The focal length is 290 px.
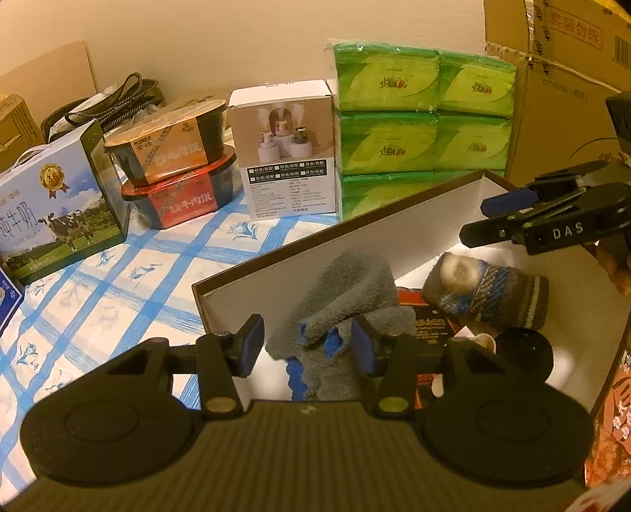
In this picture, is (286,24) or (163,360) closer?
(163,360)

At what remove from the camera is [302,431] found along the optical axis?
0.052m

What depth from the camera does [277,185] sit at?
41.3cm

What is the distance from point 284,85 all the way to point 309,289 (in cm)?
29.5

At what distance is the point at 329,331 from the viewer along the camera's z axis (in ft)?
0.653

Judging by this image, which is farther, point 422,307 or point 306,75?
point 306,75

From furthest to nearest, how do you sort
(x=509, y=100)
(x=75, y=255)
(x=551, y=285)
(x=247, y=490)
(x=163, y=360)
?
(x=75, y=255), (x=509, y=100), (x=551, y=285), (x=163, y=360), (x=247, y=490)

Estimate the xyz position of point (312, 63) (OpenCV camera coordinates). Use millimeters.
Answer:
(15, -601, 815)

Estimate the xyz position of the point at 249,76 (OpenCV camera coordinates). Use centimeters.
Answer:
(-20.5, -61.0, 89.3)

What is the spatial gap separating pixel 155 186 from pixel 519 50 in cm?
58.5

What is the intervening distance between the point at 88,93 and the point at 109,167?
1.120 m

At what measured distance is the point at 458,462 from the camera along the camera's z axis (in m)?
0.038

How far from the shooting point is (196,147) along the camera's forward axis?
400mm

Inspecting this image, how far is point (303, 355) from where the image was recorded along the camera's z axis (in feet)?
0.700

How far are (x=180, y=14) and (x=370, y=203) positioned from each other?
3.434 ft

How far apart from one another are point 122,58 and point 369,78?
4.176 feet

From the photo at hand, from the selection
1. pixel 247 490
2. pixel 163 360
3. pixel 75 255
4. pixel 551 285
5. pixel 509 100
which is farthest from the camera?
pixel 75 255

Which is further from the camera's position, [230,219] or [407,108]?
[230,219]

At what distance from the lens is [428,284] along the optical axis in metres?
0.297

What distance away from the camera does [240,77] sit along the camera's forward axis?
0.905m

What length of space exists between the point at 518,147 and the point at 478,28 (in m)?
0.587

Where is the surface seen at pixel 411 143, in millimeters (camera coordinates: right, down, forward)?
(134, -137, 348)

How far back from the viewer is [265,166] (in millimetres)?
392
